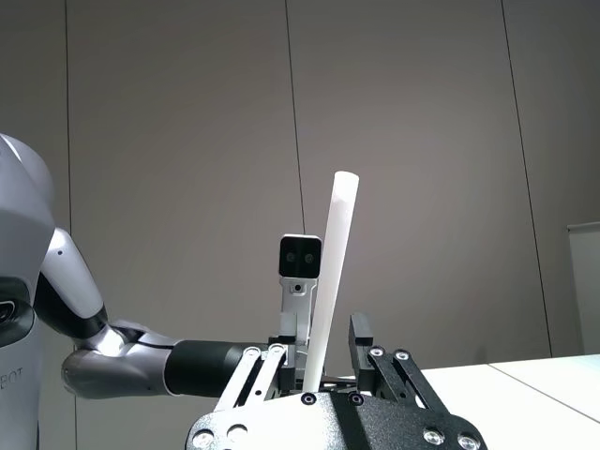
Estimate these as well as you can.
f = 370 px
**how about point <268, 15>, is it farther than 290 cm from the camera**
nope

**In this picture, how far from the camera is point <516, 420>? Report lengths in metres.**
0.615 m

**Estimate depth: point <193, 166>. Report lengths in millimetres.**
1653 mm

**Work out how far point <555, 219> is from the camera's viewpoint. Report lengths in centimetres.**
162.1 cm

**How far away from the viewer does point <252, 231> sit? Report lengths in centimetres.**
162.9 cm

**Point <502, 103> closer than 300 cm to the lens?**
yep

